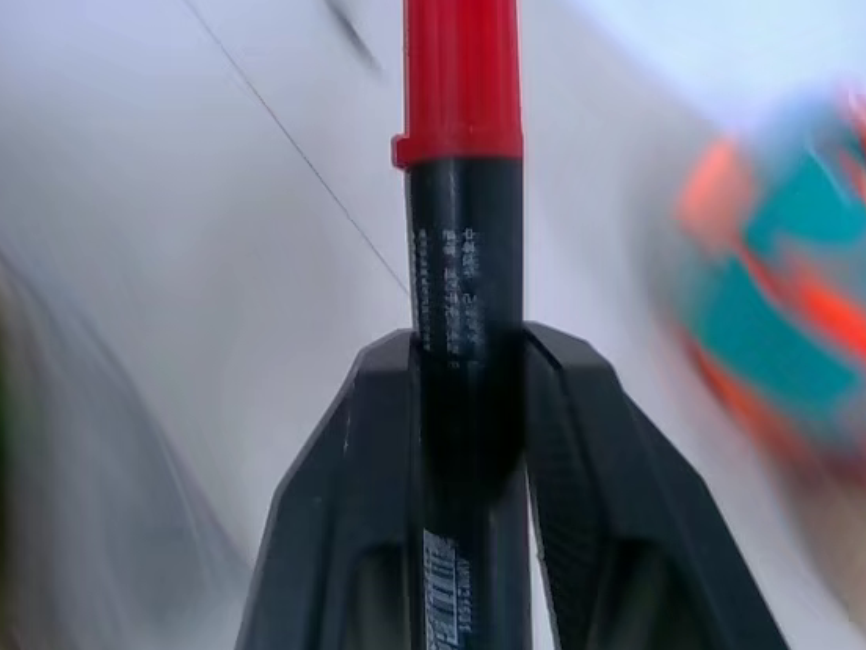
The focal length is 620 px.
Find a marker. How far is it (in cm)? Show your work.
Pixel: (460, 154)
Edges: (413, 302), (521, 300)
Span in pixels = √((521 − 413)² + (302 − 300)²) = 108 px
True span ≈ 1.6 cm
Depth = focal length × true span ÷ span in pixels = 620 × 1.6 ÷ 108 = 9.2 cm
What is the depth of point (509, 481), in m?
0.093
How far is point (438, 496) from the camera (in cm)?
9.2
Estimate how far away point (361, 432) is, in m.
0.069
